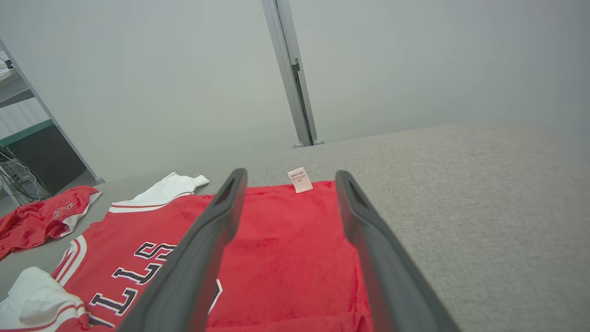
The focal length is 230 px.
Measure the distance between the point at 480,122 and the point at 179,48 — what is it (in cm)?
76.9

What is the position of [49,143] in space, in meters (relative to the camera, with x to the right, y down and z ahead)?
(-1.927, -0.153, 1.698)

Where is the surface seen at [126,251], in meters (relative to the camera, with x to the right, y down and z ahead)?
(-0.211, 0.114, 0.280)

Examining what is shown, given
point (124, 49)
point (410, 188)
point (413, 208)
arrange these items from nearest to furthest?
point (413, 208), point (410, 188), point (124, 49)

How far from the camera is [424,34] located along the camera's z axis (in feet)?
1.77

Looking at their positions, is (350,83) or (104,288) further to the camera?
(350,83)

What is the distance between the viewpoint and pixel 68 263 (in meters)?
0.28

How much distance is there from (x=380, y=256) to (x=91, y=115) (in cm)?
113.6

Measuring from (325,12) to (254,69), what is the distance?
24.0 centimetres

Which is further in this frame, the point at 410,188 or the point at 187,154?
the point at 187,154

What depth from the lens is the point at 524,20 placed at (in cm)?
48.6

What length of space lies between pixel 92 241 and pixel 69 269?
0.05 meters

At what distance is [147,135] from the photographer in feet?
2.79

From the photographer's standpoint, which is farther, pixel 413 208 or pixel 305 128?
pixel 305 128

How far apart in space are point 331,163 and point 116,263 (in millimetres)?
317

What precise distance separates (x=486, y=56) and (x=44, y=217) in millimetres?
1070

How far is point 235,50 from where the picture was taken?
638mm

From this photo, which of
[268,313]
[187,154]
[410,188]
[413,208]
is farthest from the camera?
[187,154]

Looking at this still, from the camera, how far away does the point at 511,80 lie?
553 millimetres

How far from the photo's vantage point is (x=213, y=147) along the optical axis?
2.710 ft

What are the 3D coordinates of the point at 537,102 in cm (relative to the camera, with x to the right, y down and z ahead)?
(66.4, -16.2, 56.7)

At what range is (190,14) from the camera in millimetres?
607

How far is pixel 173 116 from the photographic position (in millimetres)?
786
